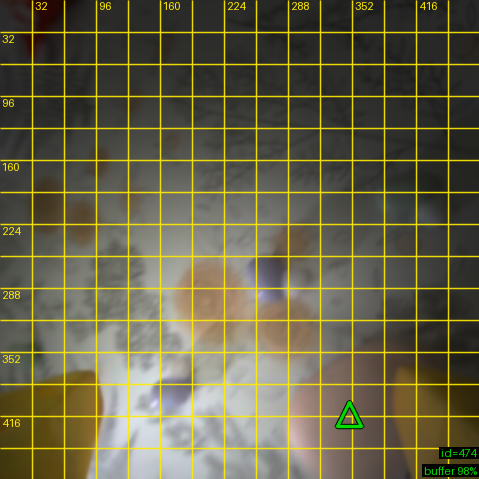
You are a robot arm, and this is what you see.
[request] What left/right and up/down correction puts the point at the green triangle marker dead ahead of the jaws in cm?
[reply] 3.6 cm to the right, 4.0 cm down
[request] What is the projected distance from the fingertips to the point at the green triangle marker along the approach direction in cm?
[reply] 2.6 cm
